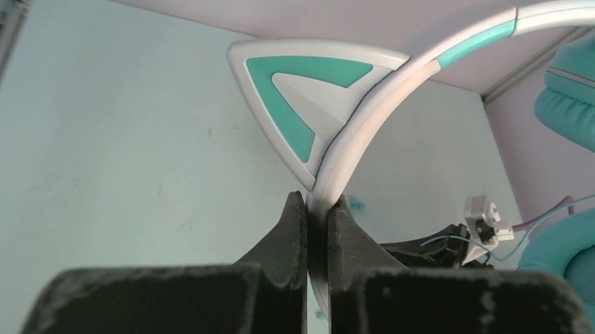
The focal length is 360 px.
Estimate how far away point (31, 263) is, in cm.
47.3
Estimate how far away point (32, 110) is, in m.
0.554
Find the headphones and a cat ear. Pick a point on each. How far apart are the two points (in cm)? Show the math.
Headphones: pixel (326, 87), depth: about 10.9 cm
Cat ear: pixel (305, 79), depth: about 10.8 cm
Offset across the image: about 0.6 cm
Depth offset = 10.9 - 10.8 = 0.1 cm
Distance = sqrt(offset across the image^2 + depth offset^2) = sqrt(0.6^2 + 0.1^2) = 0.6 cm
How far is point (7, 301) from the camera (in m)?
0.448
